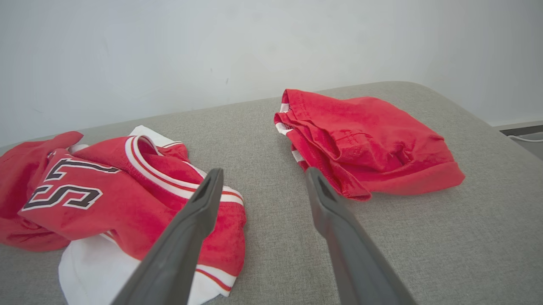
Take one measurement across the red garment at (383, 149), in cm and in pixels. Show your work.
True size ≈ 15.4 cm
Endpoints: (291, 141), (452, 156)
Size in the image = √((452 − 291)² + (156 − 141)²) = 162 px
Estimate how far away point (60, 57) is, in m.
0.472
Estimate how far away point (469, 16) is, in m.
0.466
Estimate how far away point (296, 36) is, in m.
0.479
